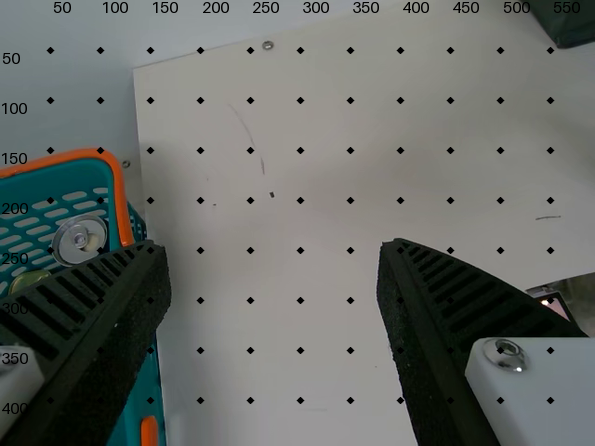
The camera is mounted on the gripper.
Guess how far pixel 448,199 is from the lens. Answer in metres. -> 0.343 meters
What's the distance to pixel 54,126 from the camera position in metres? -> 0.489 meters
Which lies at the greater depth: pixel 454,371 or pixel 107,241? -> Pixel 107,241
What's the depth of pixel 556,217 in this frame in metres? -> 0.327 meters
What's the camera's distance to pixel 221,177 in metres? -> 0.373 meters
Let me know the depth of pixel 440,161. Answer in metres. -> 0.360 meters
